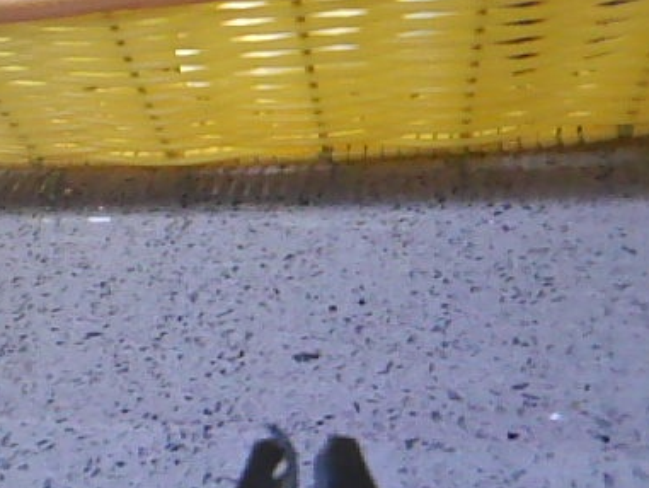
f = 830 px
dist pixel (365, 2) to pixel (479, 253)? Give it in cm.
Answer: 7.1
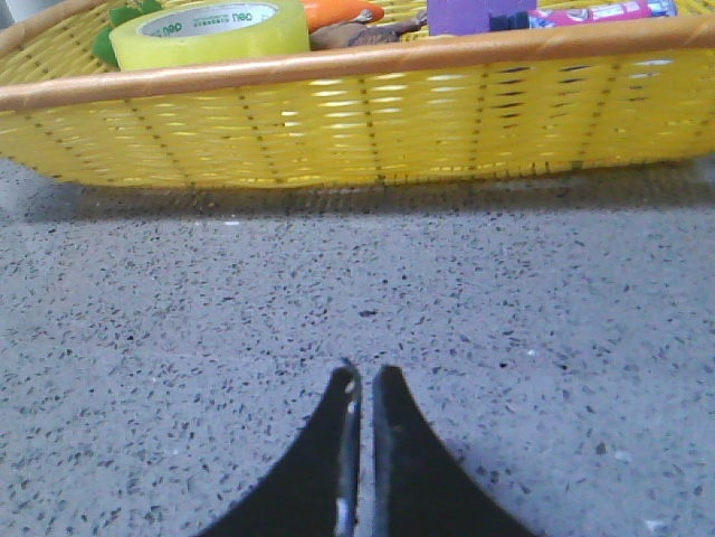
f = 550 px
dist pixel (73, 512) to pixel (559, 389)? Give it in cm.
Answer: 13.9
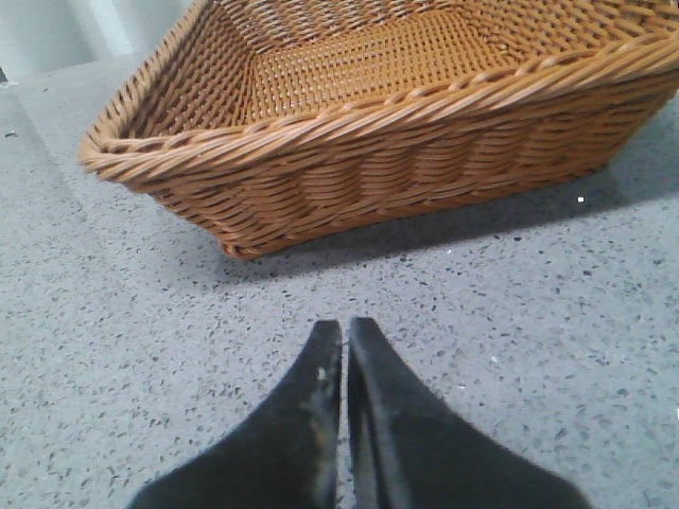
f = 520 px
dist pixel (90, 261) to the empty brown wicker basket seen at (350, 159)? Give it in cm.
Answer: 14.3
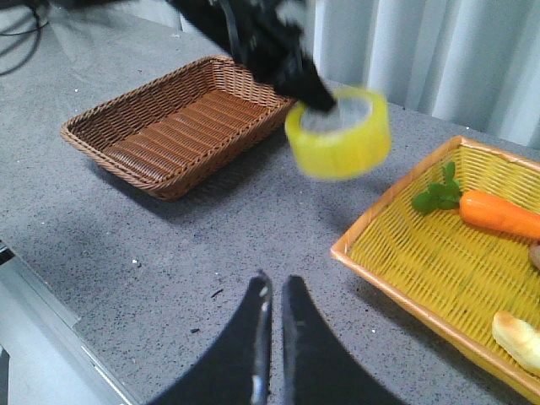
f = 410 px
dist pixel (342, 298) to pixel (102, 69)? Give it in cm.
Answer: 75.4
